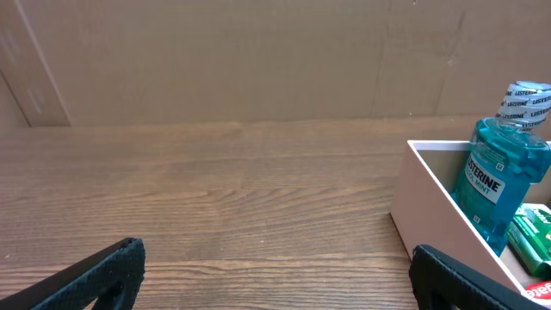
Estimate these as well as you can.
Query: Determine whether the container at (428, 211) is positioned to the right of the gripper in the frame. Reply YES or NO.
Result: YES
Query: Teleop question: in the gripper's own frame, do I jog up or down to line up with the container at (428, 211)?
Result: down
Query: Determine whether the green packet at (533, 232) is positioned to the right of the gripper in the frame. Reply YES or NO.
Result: YES
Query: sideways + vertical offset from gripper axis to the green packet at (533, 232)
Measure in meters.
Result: right 0.262 m / down 0.122 m
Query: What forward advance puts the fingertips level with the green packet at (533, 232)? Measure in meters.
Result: about 0.149 m
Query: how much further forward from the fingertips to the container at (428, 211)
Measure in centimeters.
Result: about 13.5 cm
